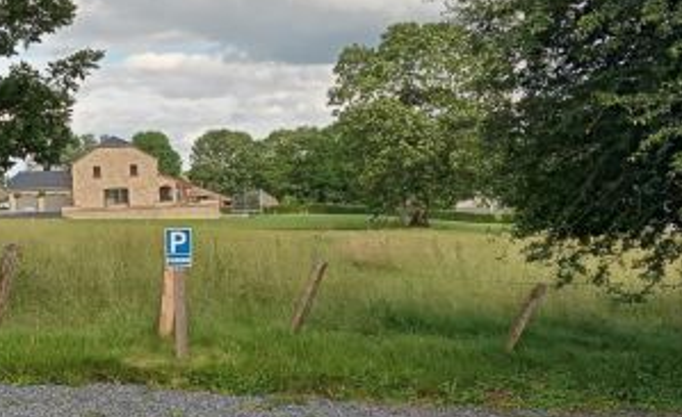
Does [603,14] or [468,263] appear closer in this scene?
[603,14]

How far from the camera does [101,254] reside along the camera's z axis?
51.5 feet

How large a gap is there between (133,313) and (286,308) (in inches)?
81.7

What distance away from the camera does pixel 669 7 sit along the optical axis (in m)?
8.10

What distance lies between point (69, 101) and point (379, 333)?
5.52 meters

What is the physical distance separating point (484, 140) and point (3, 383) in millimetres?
5533

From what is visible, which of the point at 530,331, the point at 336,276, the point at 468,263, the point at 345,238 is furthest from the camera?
the point at 345,238

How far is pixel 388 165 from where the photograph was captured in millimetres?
53559

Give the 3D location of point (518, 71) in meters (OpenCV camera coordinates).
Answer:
(1.70, -1.32, 10.02)

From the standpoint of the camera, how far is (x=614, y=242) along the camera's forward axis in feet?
36.5

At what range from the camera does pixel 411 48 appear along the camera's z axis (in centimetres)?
5462

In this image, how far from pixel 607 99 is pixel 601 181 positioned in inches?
67.7

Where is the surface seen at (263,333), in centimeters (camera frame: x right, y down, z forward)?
(-82, 131, 1040)

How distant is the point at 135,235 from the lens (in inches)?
740

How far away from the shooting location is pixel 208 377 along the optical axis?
30.3 feet

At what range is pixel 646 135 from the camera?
874cm

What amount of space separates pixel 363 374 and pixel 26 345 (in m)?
3.28

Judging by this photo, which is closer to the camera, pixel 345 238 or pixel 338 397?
pixel 338 397

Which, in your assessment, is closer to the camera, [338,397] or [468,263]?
[338,397]

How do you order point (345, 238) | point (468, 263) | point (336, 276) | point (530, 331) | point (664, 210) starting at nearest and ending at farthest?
point (664, 210) < point (530, 331) < point (336, 276) < point (468, 263) < point (345, 238)

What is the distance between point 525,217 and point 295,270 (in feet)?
16.7

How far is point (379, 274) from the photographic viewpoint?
54.2 ft

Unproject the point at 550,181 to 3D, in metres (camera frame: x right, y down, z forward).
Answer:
(2.07, -0.27, 10.34)
